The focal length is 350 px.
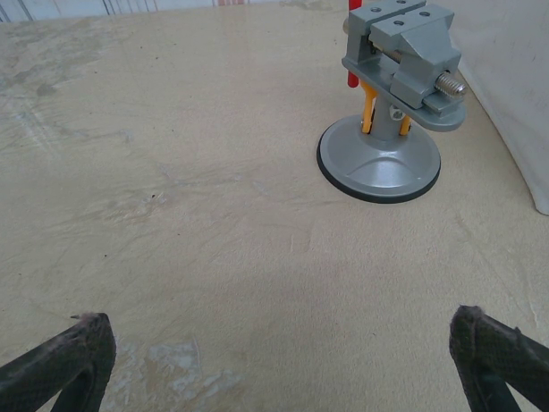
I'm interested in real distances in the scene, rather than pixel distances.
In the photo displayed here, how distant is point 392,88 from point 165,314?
0.152m

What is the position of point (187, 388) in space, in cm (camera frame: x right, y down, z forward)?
(-3.6, 7.6, 14.4)

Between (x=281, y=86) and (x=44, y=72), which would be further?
(x=44, y=72)

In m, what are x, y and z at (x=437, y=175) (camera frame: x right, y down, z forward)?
(0.097, -0.018, 0.206)

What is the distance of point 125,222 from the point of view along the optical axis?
19.7 cm

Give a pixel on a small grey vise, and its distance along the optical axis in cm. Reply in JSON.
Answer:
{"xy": [392, 93], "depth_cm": 16.8}

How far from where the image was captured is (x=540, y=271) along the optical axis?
0.553ft

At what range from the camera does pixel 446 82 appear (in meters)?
0.148

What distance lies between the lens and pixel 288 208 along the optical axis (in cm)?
19.8

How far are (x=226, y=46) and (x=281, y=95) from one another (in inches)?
3.55

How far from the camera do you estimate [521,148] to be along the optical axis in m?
0.205

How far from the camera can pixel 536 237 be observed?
180mm

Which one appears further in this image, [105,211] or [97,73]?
[97,73]

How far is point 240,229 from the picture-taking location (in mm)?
190

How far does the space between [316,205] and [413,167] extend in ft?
0.199

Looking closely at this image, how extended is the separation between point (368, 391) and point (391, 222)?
0.087 m

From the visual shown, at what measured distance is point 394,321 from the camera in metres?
0.157
